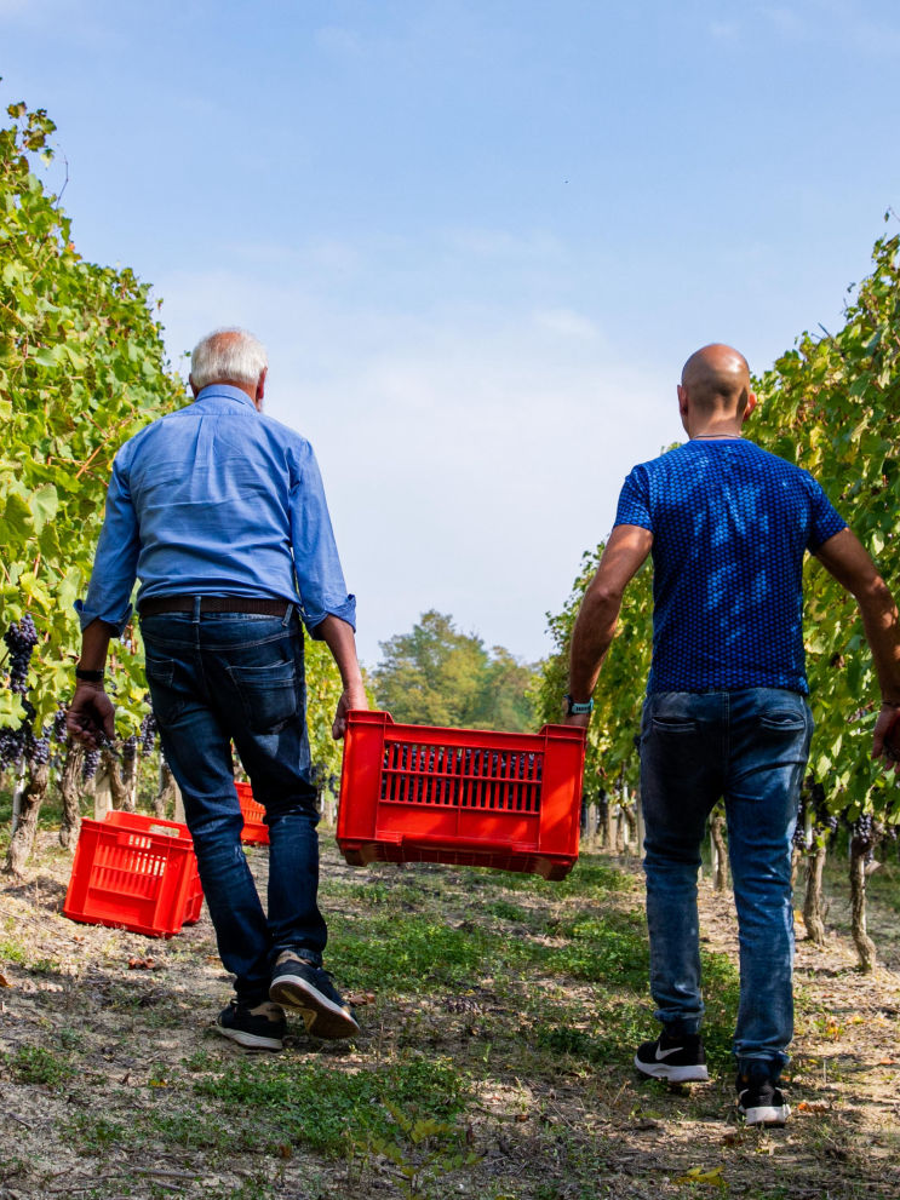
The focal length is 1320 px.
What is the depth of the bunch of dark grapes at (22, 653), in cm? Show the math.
Edge pixels: (18, 621), (25, 692)
Actual span ≈ 30.2 cm
Span in pixels = sqrt((25 - 18)^2 + (692 - 621)^2) = 71 px
Distance from the camera = focal length * actual span / span in pixels = 1320 * 30.2 / 71 = 561.5 cm
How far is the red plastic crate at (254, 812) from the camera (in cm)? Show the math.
Edge pixels: (248, 781), (255, 846)
Actual span ≈ 39.8 cm
Span in pixels = sqrt((255 - 248)^2 + (846 - 781)^2) = 65 px
Distance from the camera = focal length * actual span / span in pixels = 1320 * 39.8 / 65 = 808.2 cm
